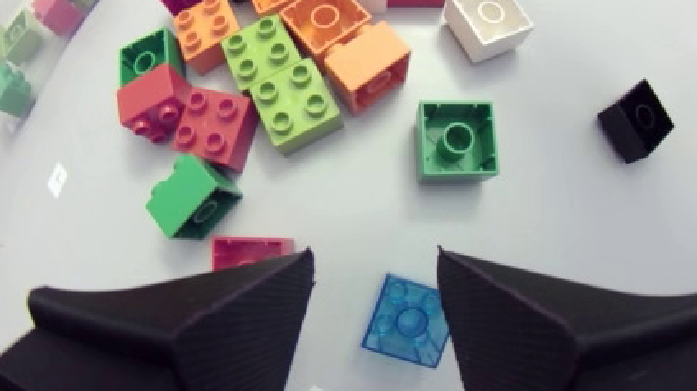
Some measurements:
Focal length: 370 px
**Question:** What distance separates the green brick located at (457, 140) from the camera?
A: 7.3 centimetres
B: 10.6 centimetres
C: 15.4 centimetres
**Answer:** C

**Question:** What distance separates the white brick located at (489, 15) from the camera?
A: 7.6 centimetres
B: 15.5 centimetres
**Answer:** B

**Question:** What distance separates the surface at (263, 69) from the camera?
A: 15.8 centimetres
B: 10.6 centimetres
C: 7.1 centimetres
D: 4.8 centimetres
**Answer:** A

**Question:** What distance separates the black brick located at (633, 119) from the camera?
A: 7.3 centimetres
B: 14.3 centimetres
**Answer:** B

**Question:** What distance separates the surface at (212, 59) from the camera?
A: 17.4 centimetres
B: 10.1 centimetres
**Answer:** A

